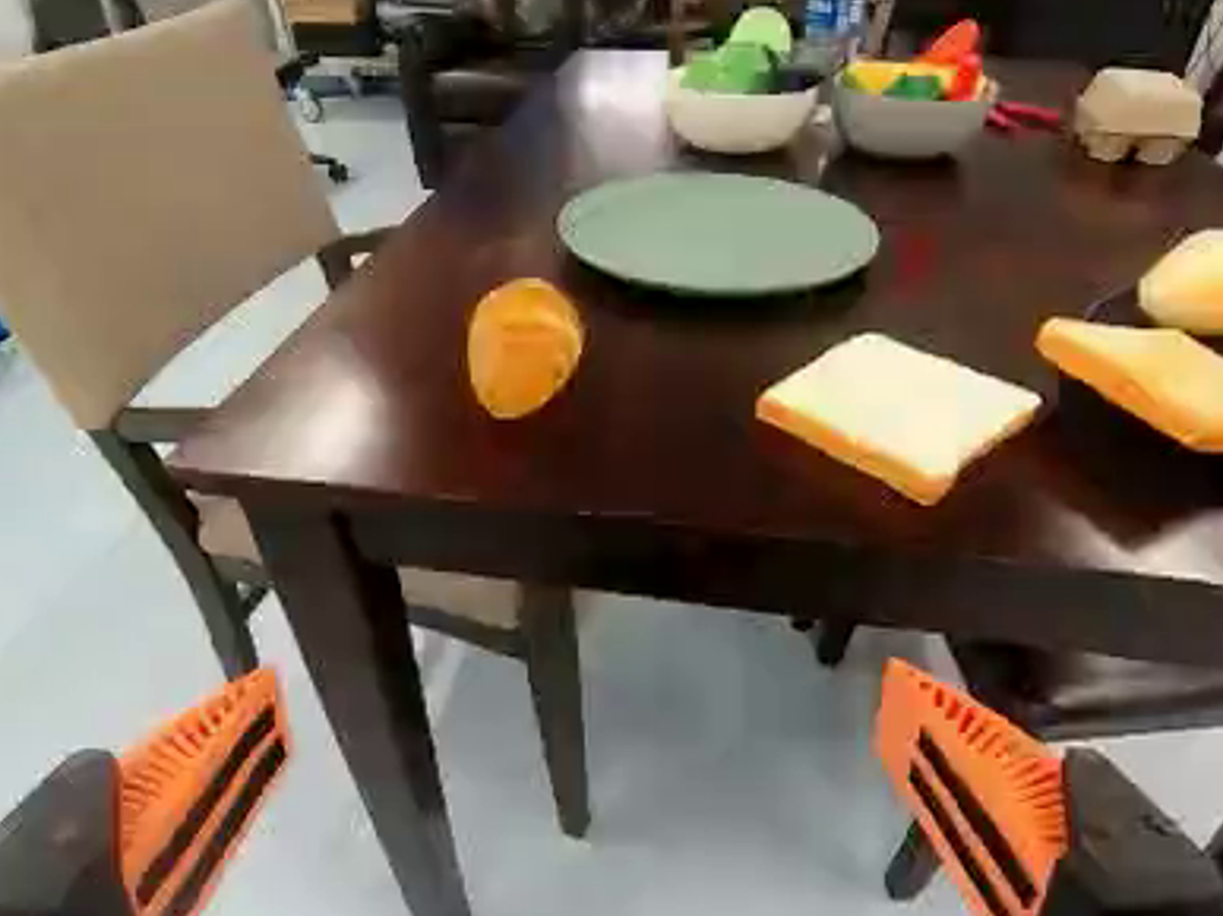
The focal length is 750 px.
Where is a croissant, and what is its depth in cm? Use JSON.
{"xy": [529, 345], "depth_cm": 42.1}
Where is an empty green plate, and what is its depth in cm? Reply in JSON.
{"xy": [718, 238], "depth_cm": 61.2}
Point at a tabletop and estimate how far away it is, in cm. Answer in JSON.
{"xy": [488, 481], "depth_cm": 38.2}
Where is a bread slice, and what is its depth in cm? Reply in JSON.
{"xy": [902, 415], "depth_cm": 39.4}
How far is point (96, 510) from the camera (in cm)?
153.8
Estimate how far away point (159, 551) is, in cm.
143.7
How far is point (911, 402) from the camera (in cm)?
40.1
